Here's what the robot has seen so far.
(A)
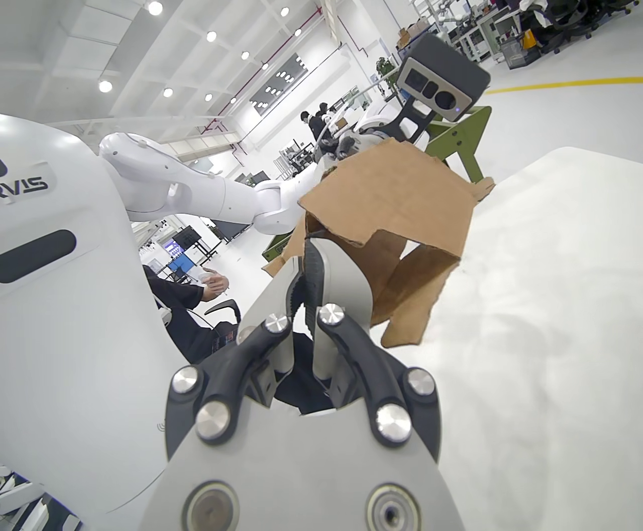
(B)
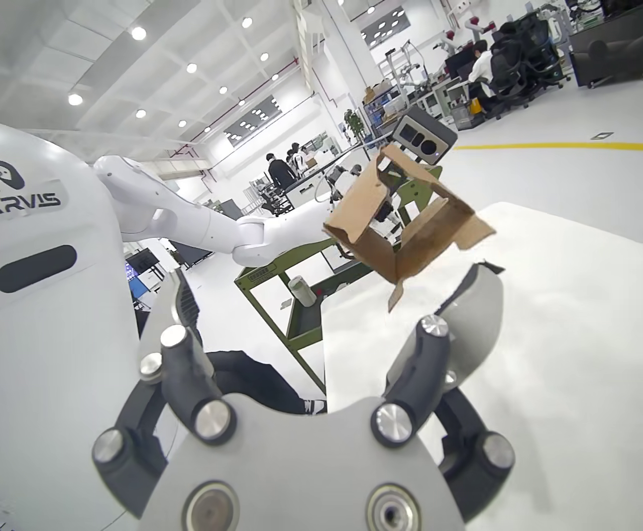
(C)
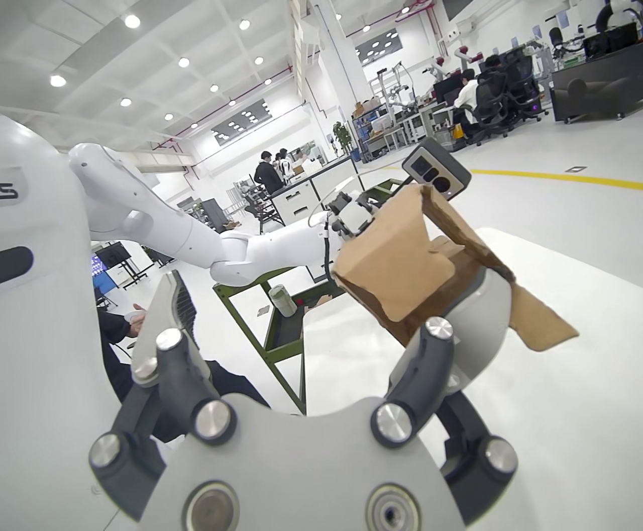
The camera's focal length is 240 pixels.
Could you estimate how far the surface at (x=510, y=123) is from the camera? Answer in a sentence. The camera depth at the surface at (x=510, y=123) is 343.1 centimeters.
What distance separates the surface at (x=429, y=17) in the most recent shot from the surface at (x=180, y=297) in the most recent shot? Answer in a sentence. The real-world distance between the surface at (x=429, y=17) in the most recent shot and the surface at (x=180, y=297) in the most recent shot is approximately 832.1 centimeters.
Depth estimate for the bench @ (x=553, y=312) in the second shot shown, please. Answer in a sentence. The bench @ (x=553, y=312) in the second shot shown lies at roughly 34.0 centimeters from the camera.
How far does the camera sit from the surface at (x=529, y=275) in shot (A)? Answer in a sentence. Judging by eye, the surface at (x=529, y=275) in shot (A) is 35.2 centimeters from the camera.
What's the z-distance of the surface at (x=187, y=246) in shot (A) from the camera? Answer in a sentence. The depth of the surface at (x=187, y=246) in shot (A) is 481.7 centimeters.
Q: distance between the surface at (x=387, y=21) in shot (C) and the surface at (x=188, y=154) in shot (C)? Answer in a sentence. The surface at (x=387, y=21) in shot (C) and the surface at (x=188, y=154) in shot (C) are 586.2 centimeters apart.
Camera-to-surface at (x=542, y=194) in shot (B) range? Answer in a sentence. From where the picture was taken, the surface at (x=542, y=194) in shot (B) is about 157.2 centimeters away.
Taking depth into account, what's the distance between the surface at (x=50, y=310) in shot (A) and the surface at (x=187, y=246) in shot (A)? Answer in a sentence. Measured point to point, the surface at (x=50, y=310) in shot (A) and the surface at (x=187, y=246) in shot (A) are 511.7 centimeters apart.
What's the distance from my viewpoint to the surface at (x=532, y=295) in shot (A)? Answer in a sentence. The picture puts the surface at (x=532, y=295) in shot (A) at a depth of 32.9 centimeters.
